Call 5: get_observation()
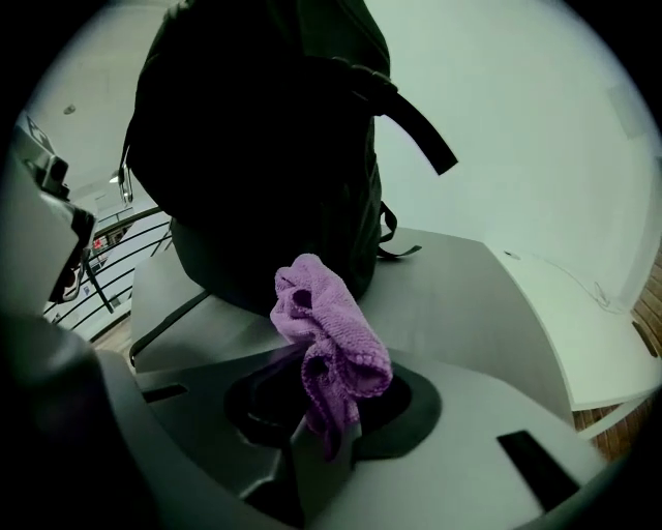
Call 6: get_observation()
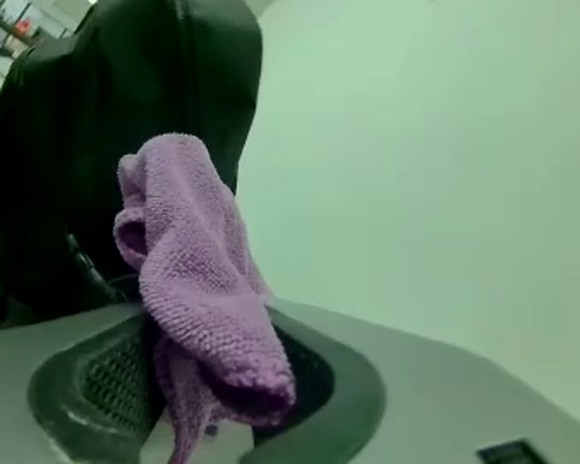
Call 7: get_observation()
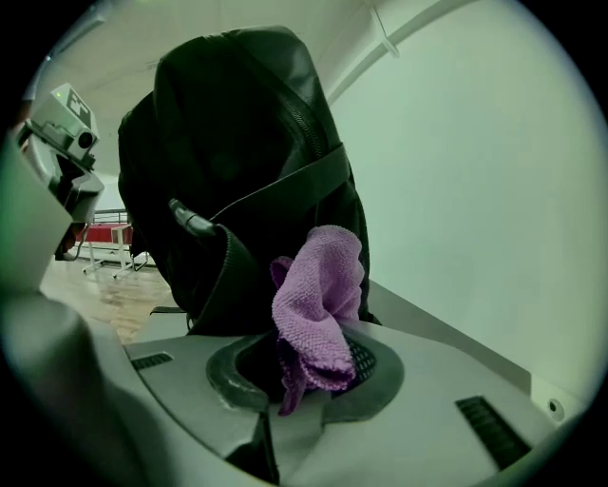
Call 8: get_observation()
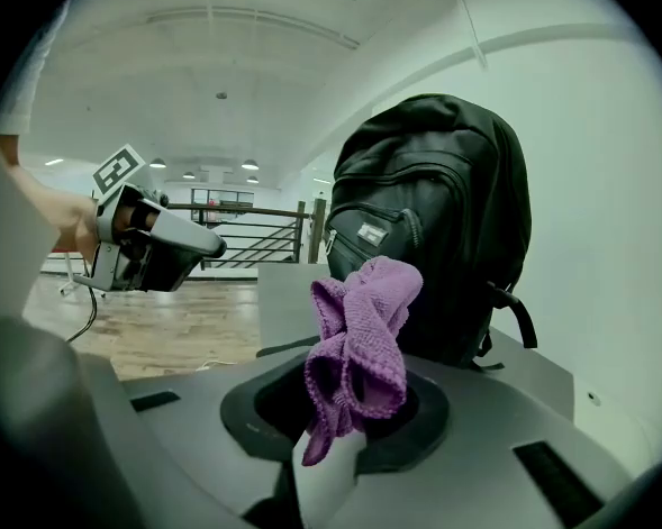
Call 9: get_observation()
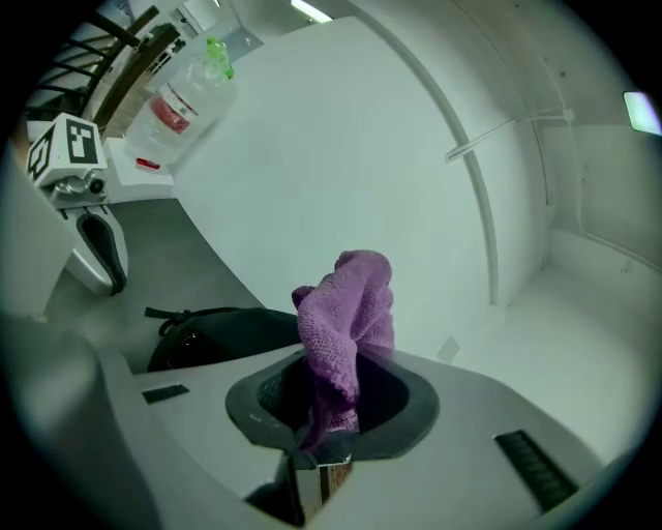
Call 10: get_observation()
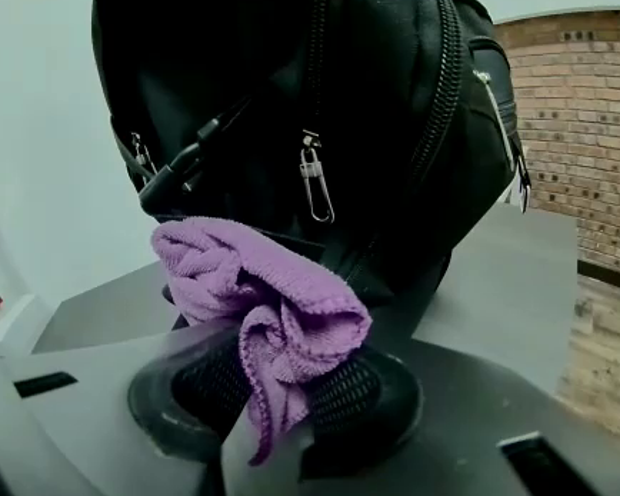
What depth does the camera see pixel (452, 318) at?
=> About 27.7 cm.
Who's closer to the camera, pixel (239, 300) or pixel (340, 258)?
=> Pixel (239, 300).
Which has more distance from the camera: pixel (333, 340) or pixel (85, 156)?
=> Pixel (85, 156).
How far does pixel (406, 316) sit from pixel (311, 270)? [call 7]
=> About 48.7 cm.
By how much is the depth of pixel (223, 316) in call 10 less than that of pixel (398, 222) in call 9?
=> 59.7 cm.
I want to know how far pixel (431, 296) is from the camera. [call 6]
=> About 53.8 cm.
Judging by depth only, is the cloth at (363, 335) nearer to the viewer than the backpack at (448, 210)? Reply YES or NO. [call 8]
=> YES.
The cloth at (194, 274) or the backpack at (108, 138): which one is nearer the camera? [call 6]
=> The cloth.
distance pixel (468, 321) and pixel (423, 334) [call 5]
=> About 8.5 cm.
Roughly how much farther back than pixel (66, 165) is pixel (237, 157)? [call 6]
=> About 6.8 cm.
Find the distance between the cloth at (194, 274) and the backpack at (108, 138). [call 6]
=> About 12.6 cm.
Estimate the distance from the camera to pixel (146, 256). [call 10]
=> About 57.2 cm.
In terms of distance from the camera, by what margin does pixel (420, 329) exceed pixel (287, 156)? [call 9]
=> About 42.5 cm.
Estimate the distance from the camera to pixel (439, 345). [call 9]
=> About 109.3 cm.
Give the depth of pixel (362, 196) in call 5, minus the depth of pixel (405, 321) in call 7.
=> -20.5 cm.
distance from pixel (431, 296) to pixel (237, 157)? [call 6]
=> About 51.3 cm.
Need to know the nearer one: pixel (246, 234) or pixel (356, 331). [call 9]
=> Pixel (356, 331).
